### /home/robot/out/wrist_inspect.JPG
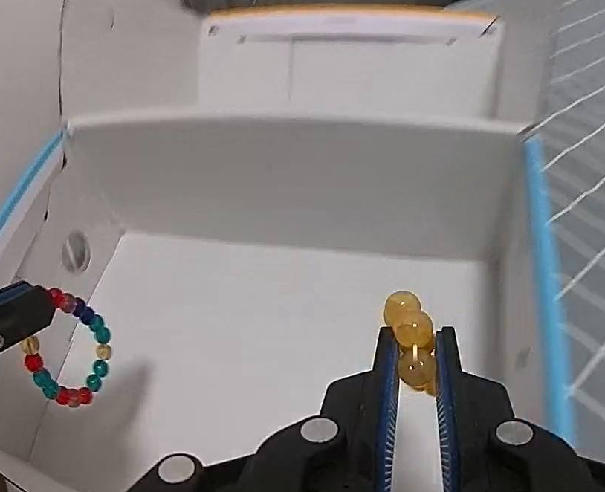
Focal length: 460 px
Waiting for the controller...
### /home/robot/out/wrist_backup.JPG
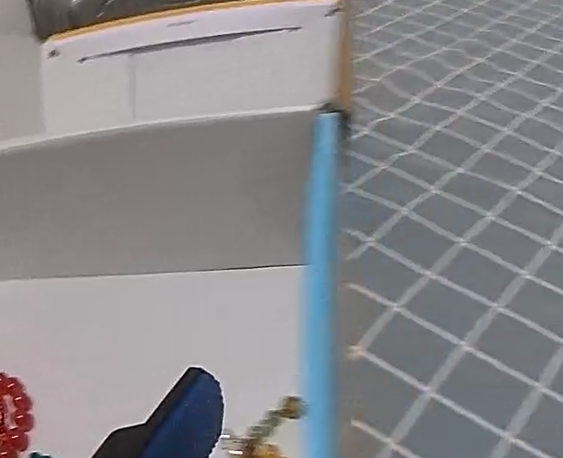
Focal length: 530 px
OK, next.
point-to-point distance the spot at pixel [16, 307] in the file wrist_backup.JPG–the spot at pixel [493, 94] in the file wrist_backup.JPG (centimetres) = 47.9
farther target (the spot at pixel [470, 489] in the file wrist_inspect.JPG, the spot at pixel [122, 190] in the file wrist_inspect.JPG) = spot at pixel [122, 190] in the file wrist_inspect.JPG
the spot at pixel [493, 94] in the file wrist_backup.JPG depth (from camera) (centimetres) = 48.9
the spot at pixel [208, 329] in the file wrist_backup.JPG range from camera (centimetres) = 33.5
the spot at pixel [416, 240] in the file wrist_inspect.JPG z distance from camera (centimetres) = 31.6
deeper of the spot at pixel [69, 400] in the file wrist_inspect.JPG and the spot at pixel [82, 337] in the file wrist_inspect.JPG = spot at pixel [82, 337] in the file wrist_inspect.JPG
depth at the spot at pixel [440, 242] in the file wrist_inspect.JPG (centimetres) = 31.1
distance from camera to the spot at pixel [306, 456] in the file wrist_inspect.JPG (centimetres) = 7.1
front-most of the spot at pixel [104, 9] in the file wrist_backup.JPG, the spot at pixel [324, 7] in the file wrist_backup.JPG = spot at pixel [324, 7] in the file wrist_backup.JPG
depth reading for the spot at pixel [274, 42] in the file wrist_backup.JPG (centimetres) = 49.1
